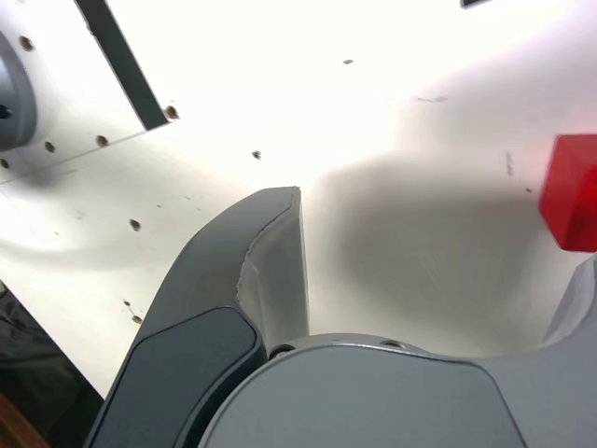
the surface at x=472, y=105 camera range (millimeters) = 173
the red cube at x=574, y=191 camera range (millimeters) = 149
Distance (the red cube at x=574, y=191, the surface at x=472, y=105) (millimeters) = 58
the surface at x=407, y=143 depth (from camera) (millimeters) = 191
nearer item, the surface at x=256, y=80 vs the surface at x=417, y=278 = surface at x=256, y=80
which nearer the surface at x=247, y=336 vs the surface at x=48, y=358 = surface at x=247, y=336
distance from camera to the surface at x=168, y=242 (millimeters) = 282
